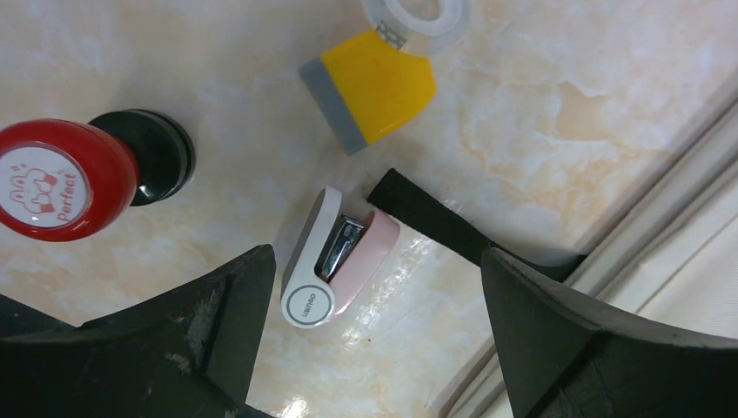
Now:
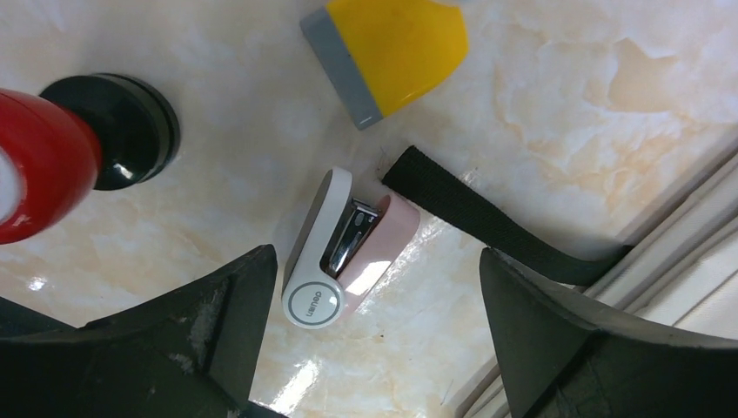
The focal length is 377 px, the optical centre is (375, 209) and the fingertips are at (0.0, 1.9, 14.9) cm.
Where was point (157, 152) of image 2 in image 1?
[178, 174]
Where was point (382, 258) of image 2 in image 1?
[367, 265]
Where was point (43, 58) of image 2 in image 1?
[85, 97]
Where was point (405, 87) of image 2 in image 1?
[386, 120]
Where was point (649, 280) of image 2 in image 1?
[600, 285]
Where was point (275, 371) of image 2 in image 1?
[271, 374]
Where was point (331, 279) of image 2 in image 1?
[323, 283]
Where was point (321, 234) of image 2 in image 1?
[316, 243]
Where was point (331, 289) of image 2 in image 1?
[324, 292]
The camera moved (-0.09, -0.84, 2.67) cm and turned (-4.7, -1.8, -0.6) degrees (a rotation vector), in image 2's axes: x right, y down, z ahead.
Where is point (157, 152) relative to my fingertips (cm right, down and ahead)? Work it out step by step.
Match in image 1: (178, 174)
Lens distortion: small
Corrected for the turn = (178, 174) rotated by (4.7, 1.8, 0.6) degrees = (191, 141)
Parallax in x = 191 − 157 = 34 px
Pixels from centre = 191 − 375 = -184 px
Depth = (focal length × move right − pixels from centre × move ahead) ÷ parallax = (377 × (-0.09) − (-184) × 2.67) ÷ 34 = (-33.93 − (-491.28)) ÷ 34 = 457.35 ÷ 34 = 13.5 cm
Right of the camera = (x − centre x) × depth ÷ focal length = (157 − 375) × 13.5 ÷ 377 = -7.8 cm
Down from the camera = (y − centre y) × depth ÷ focal length = (152 − 209) × 13.5 ÷ 377 = -2.0 cm
From the fingertips = (right, down, depth) − fingertips = (-7.8, -2.0, 13.5) − (0.0, 1.9, 14.9) = (-7.8, -3.9, -1.4) cm
Between the fingers? no
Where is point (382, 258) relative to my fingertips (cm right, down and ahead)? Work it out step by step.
Match in image 1: (367, 265)
Lens distortion: small
Corrected for the turn = (367, 265) rotated by (4.7, 1.8, 0.6) degrees = (378, 234)
Parallax in y = 234 − 258 = -24 px
Pixels from centre = 234 − 209 = 25 px
Depth = (focal length × move down − pixels from centre × move ahead) ÷ parallax = (377 × (-0.84) − 25 × 2.67) ÷ (-24) = (-316.68 − 66.75) ÷ (-24) = -383.43 ÷ (-24) = 16.0 cm
Right of the camera = (x − centre x) × depth ÷ focal length = (382 − 375) × 16.0 ÷ 377 = 0.3 cm
Down from the camera = (y − centre y) × depth ÷ focal length = (258 − 209) × 16.0 ÷ 377 = 2.1 cm
From the fingertips = (right, down, depth) − fingertips = (0.3, 2.1, 16.0) − (0.0, 1.9, 14.9) = (0.3, 0.2, 1.1) cm
Between the fingers? maybe
